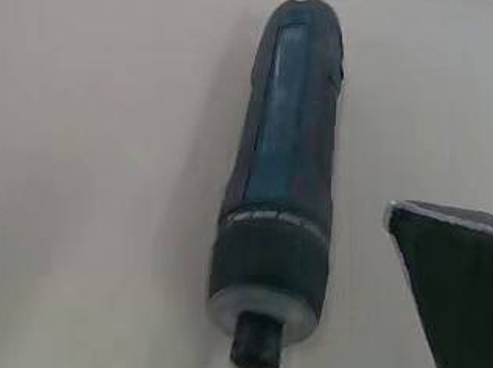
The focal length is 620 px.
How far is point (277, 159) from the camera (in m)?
0.197
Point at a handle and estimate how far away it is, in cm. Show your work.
Pixel: (279, 168)
Edges: (237, 162), (330, 175)
Span in pixels = √((330 − 237)² + (175 − 162)²) = 94 px
Physical span ≈ 3.0 cm
Distance = focal length × physical span ÷ span in pixels = 620 × 3.0 ÷ 94 = 19.8 cm
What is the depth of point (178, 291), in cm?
20.6
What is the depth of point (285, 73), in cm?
23.3
